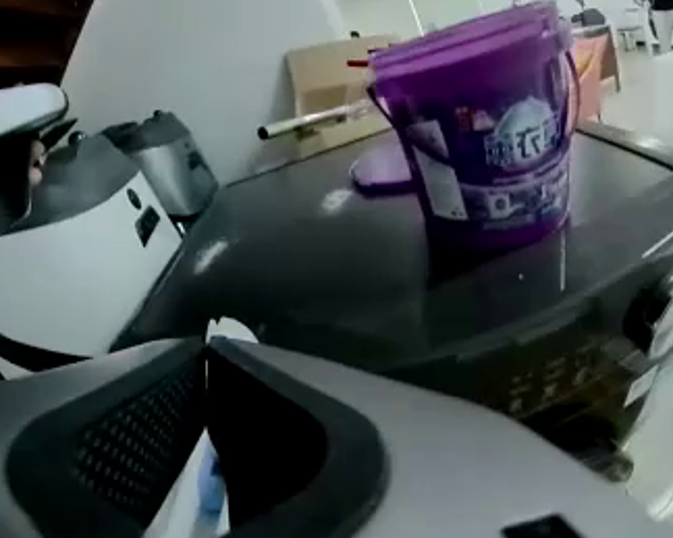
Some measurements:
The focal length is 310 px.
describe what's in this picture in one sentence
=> A wrist camera view over a gripper shows a purple plastic bucket with a handle and Chinese lettering on a glossy dark surface, with grey and white robot parts to the left and a bright room behind.
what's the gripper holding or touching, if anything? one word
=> Nothing
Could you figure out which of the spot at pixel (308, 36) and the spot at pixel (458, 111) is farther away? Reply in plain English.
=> That would be the spot at pixel (308, 36).
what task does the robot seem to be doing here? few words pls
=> handling items on a dark table
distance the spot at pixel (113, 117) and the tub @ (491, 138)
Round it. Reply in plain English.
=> Close to 175 centimetres.
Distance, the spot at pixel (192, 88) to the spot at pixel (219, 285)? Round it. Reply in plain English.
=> I get 138 centimetres.
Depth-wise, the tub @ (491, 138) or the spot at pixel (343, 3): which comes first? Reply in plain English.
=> Should be the tub @ (491, 138).
